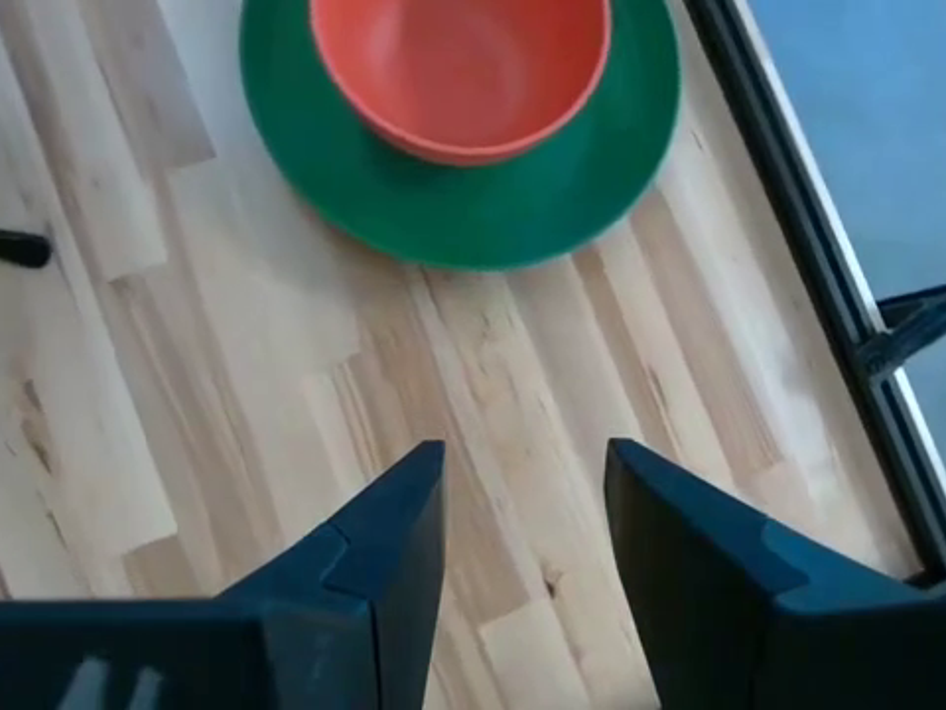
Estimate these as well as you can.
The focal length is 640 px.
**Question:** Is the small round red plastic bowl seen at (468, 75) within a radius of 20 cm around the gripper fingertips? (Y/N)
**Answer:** N

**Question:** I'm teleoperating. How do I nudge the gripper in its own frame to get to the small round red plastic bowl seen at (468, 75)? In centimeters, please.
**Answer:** left 1.4 cm, up 8.0 cm and forward 33.4 cm

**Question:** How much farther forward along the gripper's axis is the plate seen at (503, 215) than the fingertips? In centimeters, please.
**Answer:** 30.4 cm

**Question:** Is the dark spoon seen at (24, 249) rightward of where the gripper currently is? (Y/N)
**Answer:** N

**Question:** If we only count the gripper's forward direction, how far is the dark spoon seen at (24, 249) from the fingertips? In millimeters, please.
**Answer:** 264 mm

